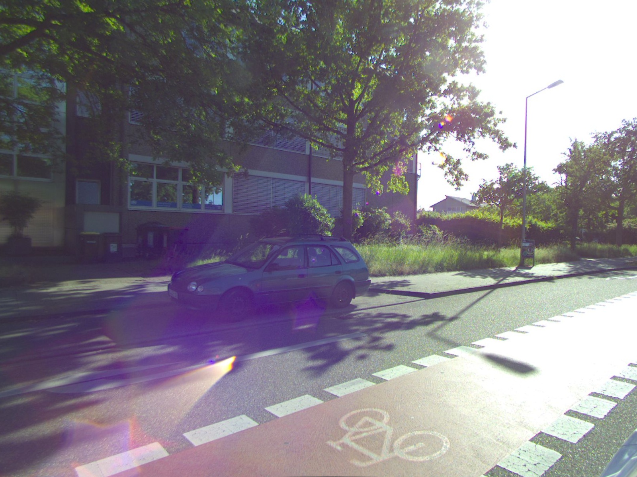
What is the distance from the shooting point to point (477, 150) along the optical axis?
15.0 meters

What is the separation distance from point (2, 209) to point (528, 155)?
2208 cm

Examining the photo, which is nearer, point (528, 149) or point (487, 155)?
point (487, 155)

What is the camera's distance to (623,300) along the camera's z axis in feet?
31.2

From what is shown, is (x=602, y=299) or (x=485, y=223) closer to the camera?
(x=602, y=299)

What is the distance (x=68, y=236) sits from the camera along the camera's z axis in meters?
15.6

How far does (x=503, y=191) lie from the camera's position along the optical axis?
22.2 metres

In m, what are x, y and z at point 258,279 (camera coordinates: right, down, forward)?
(-1.07, 0.70, 7.07)

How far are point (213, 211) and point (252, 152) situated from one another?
153 inches

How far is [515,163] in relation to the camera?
22.6 m

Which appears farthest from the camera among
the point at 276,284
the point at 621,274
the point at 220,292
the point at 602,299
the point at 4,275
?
the point at 621,274

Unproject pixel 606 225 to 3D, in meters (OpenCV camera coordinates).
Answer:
(46.64, -2.07, 62.48)

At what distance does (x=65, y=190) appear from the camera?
1699 centimetres

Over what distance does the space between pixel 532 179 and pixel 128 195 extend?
20.6 meters

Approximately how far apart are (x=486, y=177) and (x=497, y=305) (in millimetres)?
16533

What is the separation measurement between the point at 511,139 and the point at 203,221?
1471 centimetres

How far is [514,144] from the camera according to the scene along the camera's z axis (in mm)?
15612

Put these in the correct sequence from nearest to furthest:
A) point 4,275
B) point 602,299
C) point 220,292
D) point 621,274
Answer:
point 220,292, point 4,275, point 602,299, point 621,274

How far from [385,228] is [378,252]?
1468 cm

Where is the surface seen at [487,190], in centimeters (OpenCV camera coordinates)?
(982, -268, 2260)

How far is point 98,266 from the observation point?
495 inches

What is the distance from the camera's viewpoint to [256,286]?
702cm

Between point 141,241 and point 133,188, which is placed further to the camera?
point 133,188
